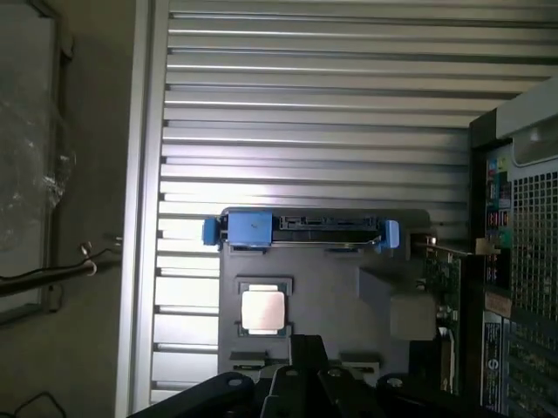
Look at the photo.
What's the grasp width for the chip seen at 263,310?
=> 0.041 metres.
How far is it from the fixture tray seen at 339,295 over to the chip seen at 263,310?
=> 0.077 metres.
Please identify which of the fixture tray seen at 339,295 and the disk seen at 301,228 is nearest the camera.
=> The disk.
